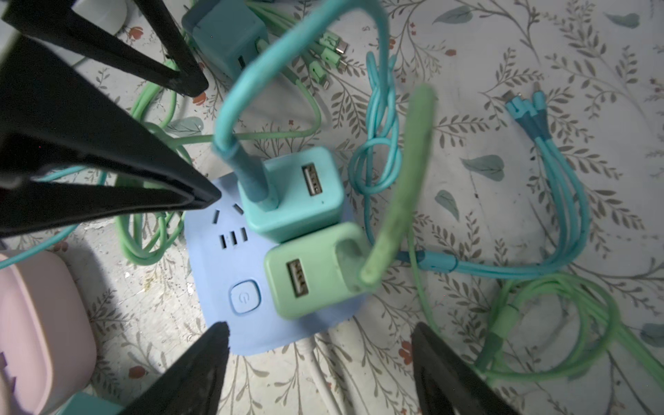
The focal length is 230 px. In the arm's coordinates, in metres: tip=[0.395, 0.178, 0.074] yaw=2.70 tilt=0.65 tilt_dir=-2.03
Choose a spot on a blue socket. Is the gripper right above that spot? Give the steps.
Blue socket: pixel (215, 274)
Where the gripper would land: (317, 311)
Error right in the picture ≈ -0.057 m
Error up in the picture ≈ 0.020 m
Picture right, in the arm's axes = (cos(yaw), sin(yaw)) = (cos(2.70), sin(2.70)) = (-0.904, 0.427)
Picture up, in the arm's axes = (-sin(yaw), cos(yaw)) = (-0.427, -0.904)
Move = error right × picture right + error up × picture up = -0.057 × (-0.904, 0.427) + 0.020 × (-0.427, -0.904) = (0.043, -0.042) m
Goal = tip + move = (0.395, 0.178) + (0.043, -0.042) = (0.438, 0.136) m
Distance to move = √(0.043² + (-0.042)²) = 0.060 m
Lined up (within 0.02 m)? 0.060 ≥ 0.02, so no
